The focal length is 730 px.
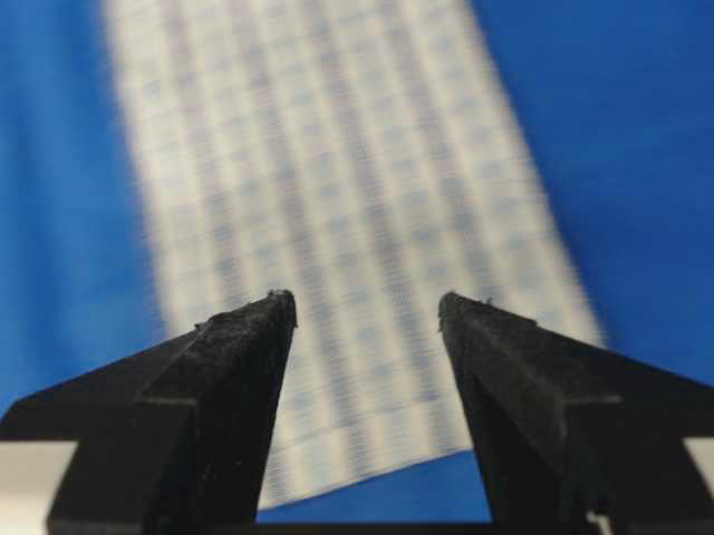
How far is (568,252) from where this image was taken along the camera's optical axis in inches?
9.09

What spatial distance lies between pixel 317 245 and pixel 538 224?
73 mm

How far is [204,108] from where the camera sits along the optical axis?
0.883ft

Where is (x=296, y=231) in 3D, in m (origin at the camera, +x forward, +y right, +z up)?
(0.249, -0.019, 0.016)

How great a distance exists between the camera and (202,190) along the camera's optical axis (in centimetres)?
26.0

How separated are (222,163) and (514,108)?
0.104 m

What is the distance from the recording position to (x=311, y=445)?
0.228 metres

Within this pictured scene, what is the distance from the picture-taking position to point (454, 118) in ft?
0.817

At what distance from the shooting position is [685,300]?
223mm

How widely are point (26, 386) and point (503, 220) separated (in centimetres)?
17.3

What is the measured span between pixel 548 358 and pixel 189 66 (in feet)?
0.708

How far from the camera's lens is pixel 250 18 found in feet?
0.902

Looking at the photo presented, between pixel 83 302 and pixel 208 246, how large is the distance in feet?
0.162

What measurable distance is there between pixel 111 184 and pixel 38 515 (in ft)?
0.712

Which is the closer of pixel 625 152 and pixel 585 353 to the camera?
pixel 585 353

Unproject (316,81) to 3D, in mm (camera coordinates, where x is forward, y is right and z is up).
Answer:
(263, -13, 71)

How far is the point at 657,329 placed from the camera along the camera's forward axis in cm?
22.1

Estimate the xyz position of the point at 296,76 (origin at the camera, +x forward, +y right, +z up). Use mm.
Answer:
(265, -21, 74)

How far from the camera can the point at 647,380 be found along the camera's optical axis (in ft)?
0.296

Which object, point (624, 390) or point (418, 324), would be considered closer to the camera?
point (624, 390)
